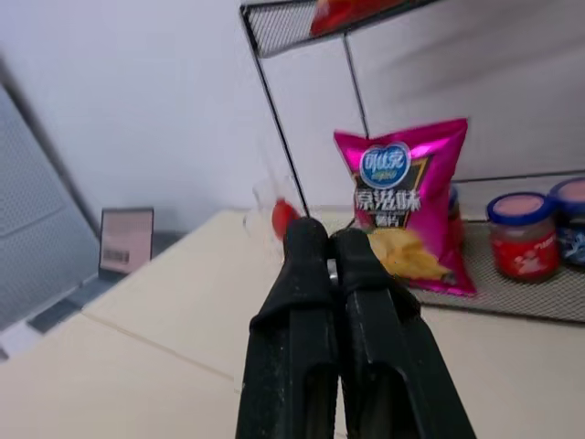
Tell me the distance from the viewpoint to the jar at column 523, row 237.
The jar at column 523, row 237 sits about 35.0 cm away.
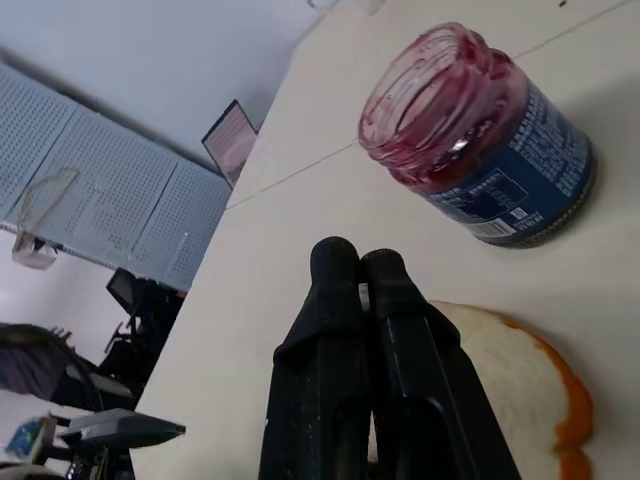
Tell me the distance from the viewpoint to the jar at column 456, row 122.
The jar at column 456, row 122 sits about 12.2 cm away.
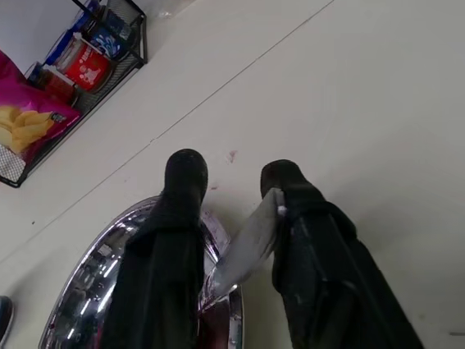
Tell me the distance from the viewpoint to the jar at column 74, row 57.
The jar at column 74, row 57 sits about 44.5 cm away.
